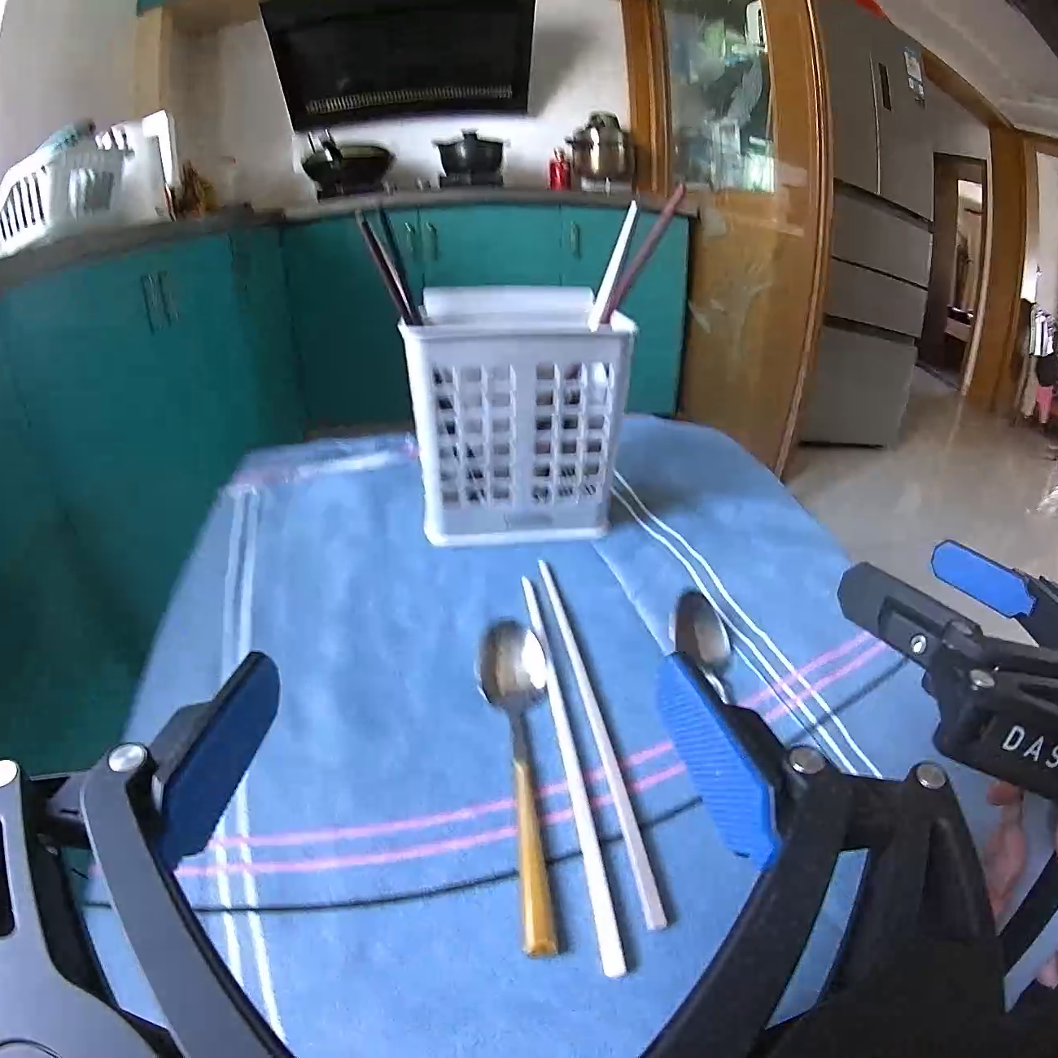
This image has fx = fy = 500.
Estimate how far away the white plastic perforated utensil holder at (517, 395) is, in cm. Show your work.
Physical size ≈ 13.5 cm
Opposite edges: (415, 418), (623, 410)
Size in the image = √((623 − 415)² + (418 − 410)²) = 208 px
Depth = focal length × physical size / size in the image = 500 × 13.5 / 208 = 32.5 cm
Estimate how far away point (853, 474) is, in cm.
138.6
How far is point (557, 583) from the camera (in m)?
0.328
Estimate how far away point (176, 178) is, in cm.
71.4
